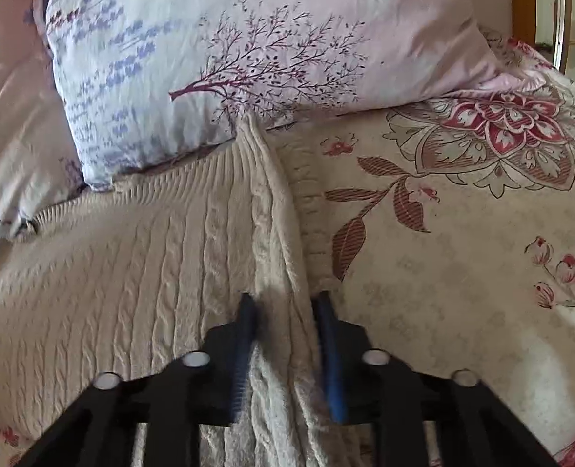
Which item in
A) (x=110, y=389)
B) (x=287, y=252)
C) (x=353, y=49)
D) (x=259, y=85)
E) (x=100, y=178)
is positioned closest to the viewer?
(x=110, y=389)

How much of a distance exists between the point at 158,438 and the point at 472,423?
0.229ft

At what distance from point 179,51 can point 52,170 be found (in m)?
0.207

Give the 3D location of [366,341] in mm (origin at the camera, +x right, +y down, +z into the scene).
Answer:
(24, 33, 86)

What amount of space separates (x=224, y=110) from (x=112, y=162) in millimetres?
119

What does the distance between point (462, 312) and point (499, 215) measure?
6.3 centimetres

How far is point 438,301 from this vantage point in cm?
12.0

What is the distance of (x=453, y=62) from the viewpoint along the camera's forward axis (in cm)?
17.0

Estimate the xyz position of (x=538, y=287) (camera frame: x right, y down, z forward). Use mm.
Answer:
(119, 27, 104)

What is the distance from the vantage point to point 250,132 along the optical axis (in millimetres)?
197

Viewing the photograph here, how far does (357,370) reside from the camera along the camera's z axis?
7.5 centimetres

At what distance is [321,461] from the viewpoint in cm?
7.6

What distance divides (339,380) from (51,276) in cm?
22.6

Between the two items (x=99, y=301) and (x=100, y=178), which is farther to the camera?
(x=100, y=178)

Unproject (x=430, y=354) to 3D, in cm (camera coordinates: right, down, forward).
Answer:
(5.9, 5.0, 10.8)

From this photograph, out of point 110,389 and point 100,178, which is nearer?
point 110,389

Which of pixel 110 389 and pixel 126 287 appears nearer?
pixel 110 389

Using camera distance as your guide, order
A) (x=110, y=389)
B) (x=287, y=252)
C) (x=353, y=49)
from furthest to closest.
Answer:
1. (x=353, y=49)
2. (x=287, y=252)
3. (x=110, y=389)

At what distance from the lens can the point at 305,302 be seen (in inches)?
4.46

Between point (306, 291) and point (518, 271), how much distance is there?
0.342ft

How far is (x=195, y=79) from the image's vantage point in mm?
180

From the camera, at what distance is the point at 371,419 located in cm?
6.4

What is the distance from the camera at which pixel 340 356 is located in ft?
0.260
